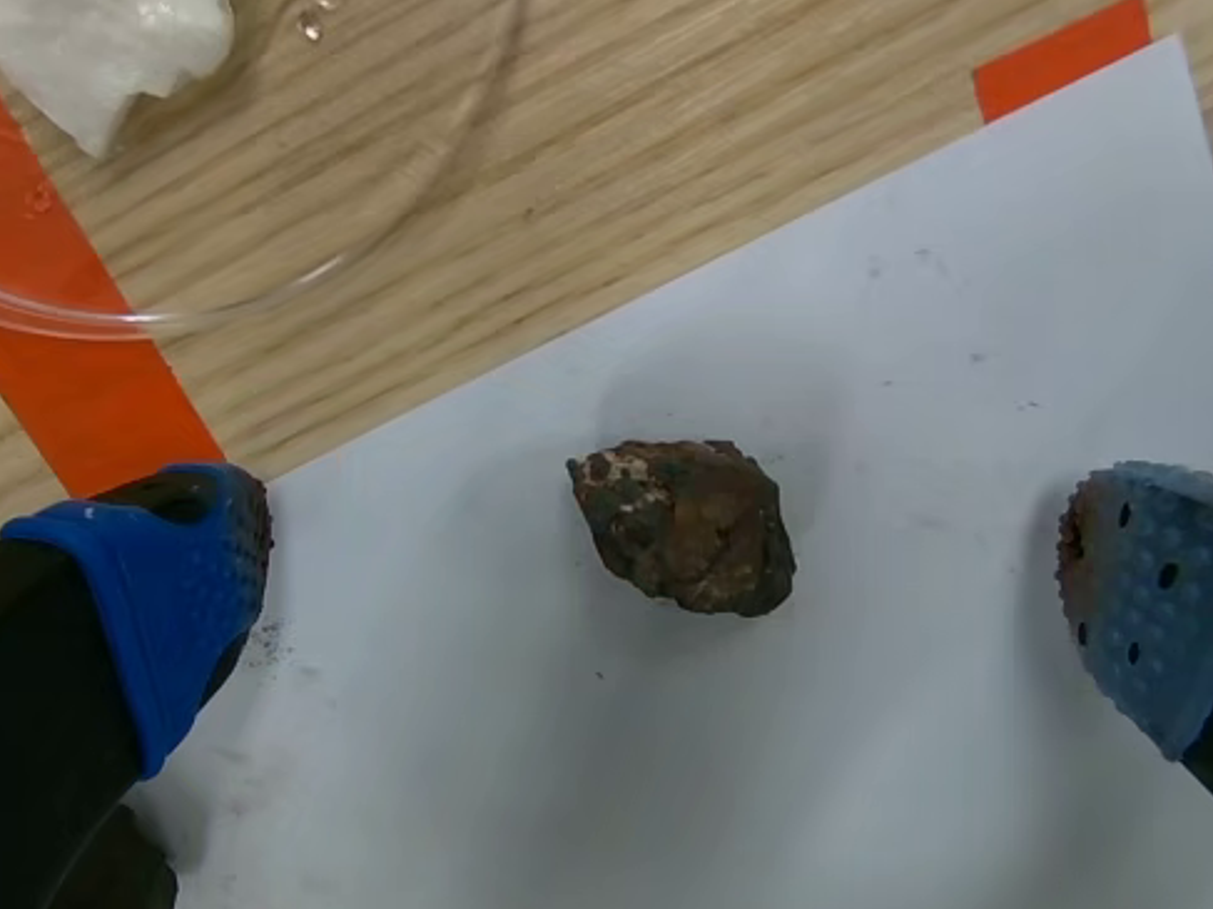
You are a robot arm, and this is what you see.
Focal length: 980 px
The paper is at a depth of 14.1 cm.
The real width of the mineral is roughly 2.1 cm.
